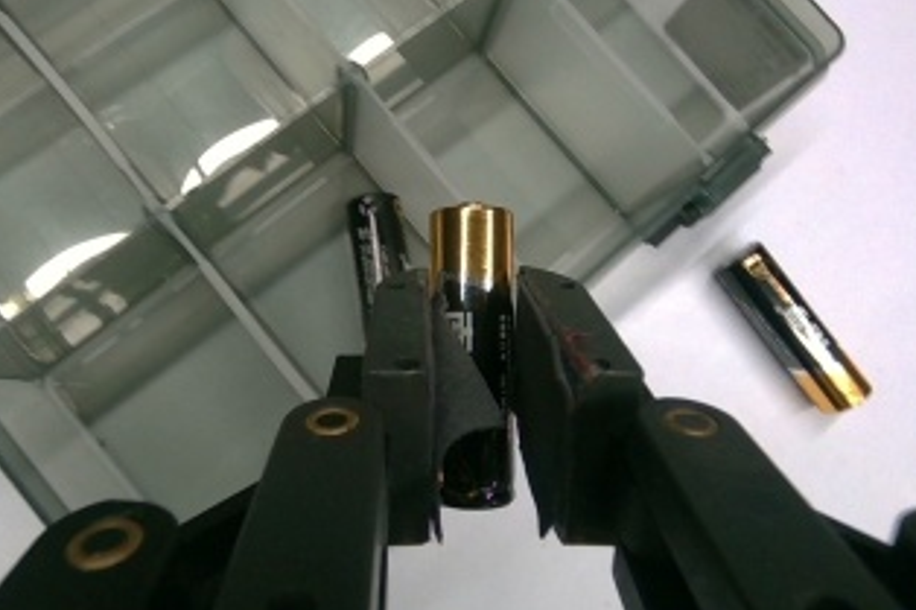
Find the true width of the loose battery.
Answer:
1.4 centimetres
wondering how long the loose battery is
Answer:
4.8 centimetres
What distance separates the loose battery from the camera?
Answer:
16.4 centimetres
